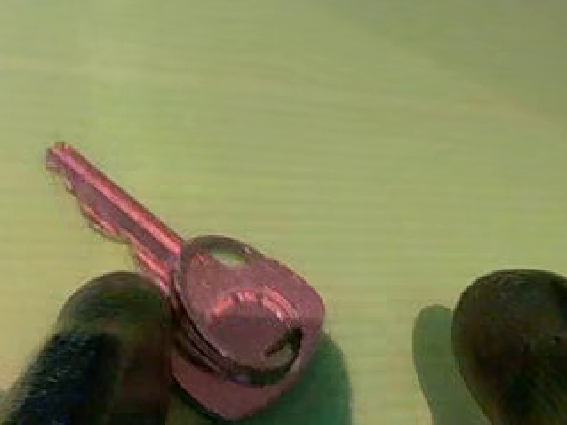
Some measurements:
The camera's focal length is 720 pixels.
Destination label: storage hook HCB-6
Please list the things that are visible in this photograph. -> A pinkish key with a metal ring, two dark gripper fingertips and a pale greenish-yellow surface are visible.
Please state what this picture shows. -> The picture shows a pinkish key with a metal ring lying on a pale surface, with dark gripper fingertips at the lower edge.
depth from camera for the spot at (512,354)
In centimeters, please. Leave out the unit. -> 8.6
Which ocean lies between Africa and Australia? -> The Indian Ocean lies between Africa and Australia.
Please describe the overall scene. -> A key with a pinkish tint and a ring attached to its head rests on a pale, greenish-yellow surface. Two dark, rounded gripper fingertips enter the view from the bottom, one beside the key and the other on the right. The surface is otherwise clear, and soft shadows fall near the key and the right fingertip.
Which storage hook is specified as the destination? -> The specified destination is storage hook HCB-6.
